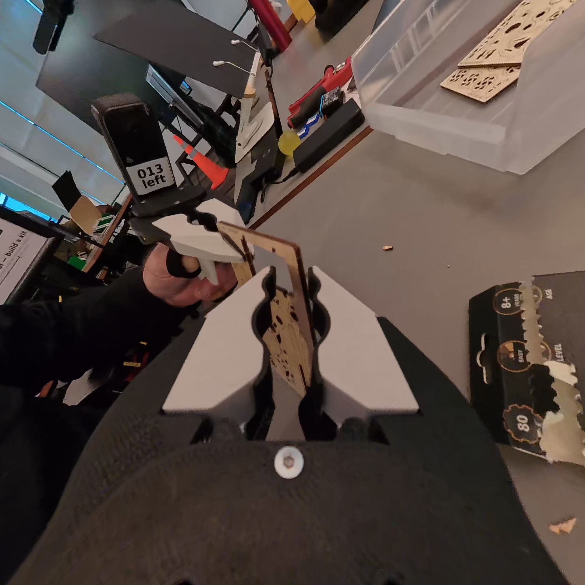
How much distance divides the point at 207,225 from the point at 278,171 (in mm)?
334

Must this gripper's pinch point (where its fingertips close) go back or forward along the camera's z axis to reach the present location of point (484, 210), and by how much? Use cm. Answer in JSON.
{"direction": "forward", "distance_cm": 5.7}

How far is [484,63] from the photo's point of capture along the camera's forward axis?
266 mm

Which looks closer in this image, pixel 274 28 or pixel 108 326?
pixel 108 326

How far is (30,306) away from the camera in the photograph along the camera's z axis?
368 millimetres

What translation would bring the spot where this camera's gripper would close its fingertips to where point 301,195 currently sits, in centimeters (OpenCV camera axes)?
(1.4, -15.2, 26.9)

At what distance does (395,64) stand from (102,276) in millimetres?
2435

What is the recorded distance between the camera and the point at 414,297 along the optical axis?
216 mm

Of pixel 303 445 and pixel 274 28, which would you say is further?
pixel 274 28

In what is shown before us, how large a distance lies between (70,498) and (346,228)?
0.312 m

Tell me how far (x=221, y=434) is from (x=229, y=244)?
138 mm

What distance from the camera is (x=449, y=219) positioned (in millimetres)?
227

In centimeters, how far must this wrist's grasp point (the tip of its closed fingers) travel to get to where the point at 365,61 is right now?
29.2

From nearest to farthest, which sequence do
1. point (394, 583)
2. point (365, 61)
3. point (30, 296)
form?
point (394, 583) → point (365, 61) → point (30, 296)

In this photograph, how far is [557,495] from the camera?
0.404ft

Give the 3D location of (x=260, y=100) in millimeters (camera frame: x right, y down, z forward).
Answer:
(-125, -738, 943)

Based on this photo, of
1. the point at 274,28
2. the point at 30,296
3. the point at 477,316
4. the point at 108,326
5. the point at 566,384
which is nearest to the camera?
the point at 566,384

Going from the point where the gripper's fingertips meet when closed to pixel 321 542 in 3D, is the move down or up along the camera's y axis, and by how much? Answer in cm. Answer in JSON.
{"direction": "down", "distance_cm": 5.5}

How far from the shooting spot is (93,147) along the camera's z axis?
433.4 centimetres

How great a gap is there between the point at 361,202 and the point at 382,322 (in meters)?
0.260

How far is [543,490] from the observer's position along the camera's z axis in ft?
0.414

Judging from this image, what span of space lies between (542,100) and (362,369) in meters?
0.215

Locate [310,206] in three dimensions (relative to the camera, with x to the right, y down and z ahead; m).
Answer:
(0.028, -0.137, 0.388)

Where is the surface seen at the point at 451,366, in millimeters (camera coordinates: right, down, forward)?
(114, 53, 176)

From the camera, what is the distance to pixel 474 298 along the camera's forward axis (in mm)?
175

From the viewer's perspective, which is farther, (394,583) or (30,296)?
(30,296)

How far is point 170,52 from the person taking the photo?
54.4 cm
